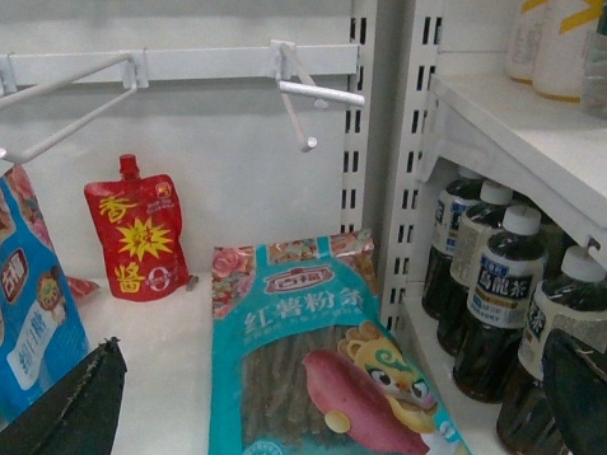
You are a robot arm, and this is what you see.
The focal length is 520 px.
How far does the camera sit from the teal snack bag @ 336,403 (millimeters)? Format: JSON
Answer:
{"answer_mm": 398}
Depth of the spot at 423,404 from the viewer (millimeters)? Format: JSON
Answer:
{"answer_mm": 424}
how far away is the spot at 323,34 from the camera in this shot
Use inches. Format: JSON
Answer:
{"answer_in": 21.4}
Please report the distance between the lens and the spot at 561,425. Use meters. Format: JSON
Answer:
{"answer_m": 0.096}
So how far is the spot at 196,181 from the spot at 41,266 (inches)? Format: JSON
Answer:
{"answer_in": 9.6}
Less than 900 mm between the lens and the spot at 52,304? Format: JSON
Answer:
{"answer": true}
